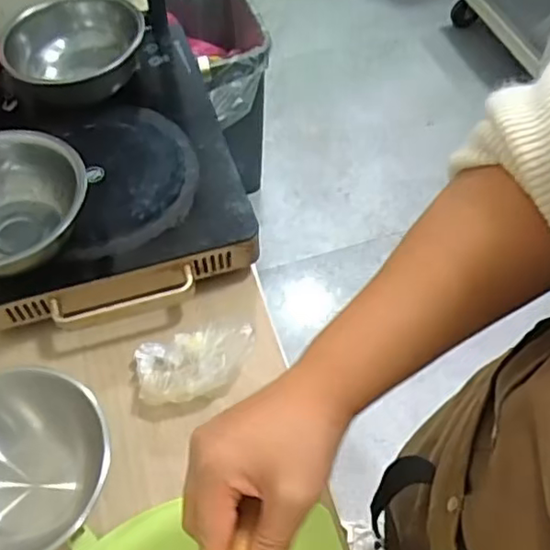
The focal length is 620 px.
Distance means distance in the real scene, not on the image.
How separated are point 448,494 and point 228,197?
358 mm

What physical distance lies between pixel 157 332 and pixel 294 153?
1.42m

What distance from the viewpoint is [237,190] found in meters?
0.63

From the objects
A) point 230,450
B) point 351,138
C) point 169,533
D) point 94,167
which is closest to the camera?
point 230,450

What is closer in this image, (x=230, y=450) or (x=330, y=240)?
(x=230, y=450)

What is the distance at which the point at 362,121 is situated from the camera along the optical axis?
1965mm

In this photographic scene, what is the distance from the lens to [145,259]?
567 mm

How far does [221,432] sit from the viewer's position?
33.1 centimetres

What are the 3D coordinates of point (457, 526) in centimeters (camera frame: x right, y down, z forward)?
(10.1, 14.0, 34.3)

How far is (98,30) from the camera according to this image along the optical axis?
2.464 feet

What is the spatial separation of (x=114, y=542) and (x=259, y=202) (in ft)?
4.60

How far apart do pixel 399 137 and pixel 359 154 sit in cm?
13.6

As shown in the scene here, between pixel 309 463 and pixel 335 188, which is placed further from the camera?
pixel 335 188

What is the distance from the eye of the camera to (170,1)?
5.634 feet

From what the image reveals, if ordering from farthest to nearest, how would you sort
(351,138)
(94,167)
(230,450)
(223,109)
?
(351,138) > (223,109) > (94,167) > (230,450)

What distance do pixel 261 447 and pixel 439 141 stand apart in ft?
5.54

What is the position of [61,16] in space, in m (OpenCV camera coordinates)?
(-0.253, -0.303, 0.732)

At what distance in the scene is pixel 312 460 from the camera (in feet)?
1.07

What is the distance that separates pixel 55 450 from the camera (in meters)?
0.52

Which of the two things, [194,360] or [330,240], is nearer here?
[194,360]

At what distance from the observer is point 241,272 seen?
62.0 cm

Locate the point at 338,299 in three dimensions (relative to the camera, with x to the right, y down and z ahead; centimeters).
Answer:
(16.0, 6.6, 160.5)

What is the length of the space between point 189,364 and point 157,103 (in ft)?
1.09
